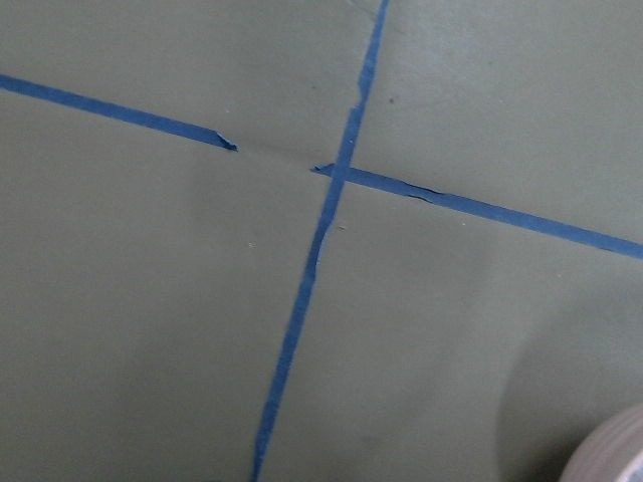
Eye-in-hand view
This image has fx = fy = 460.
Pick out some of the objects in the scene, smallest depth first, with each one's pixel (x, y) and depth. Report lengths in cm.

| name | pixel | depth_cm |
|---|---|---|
| blue tape | [599, 240] | 32.0 |
| blue tape | [339, 176] | 32.2 |
| blue tape | [16, 85] | 32.5 |

